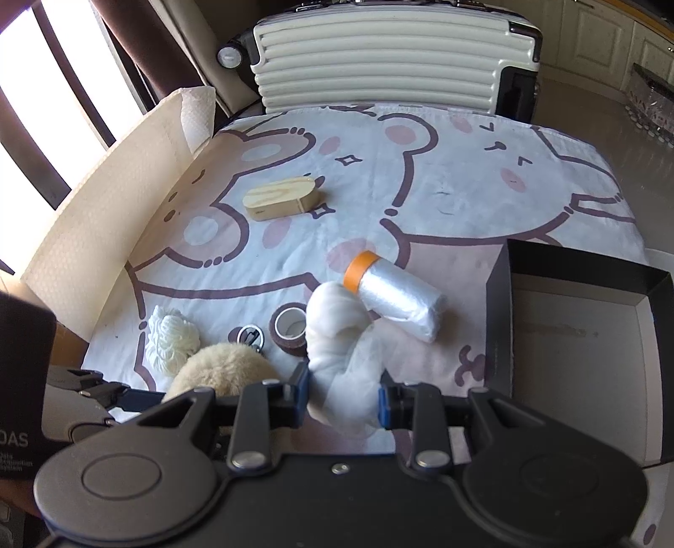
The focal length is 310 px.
<question>Which one is more distant from the lens: the surface at (200, 300) or the surface at (289, 42)?</question>
<answer>surface at (289, 42)</answer>
<question>i need the depth for the surface at (554, 386)
In cm, please. Just the number.</question>
<answer>20.9</answer>
<question>If you measured straight from the surface at (289, 42) to the surface at (406, 75) with a ruler, what would you get? In cm, please. Just the number.</question>
<answer>22.0</answer>
<question>I'd like the distance from the camera to the surface at (182, 138). In cm, please. Just the number.</question>
<answer>44.4</answer>
<question>I want to know how far the surface at (526, 115) is from the camera. In cm, please. Just the number.</question>
<answer>42.8</answer>
<question>Which is nearer in depth, the surface at (256, 102) or the surface at (406, 75)?</question>
<answer>surface at (406, 75)</answer>
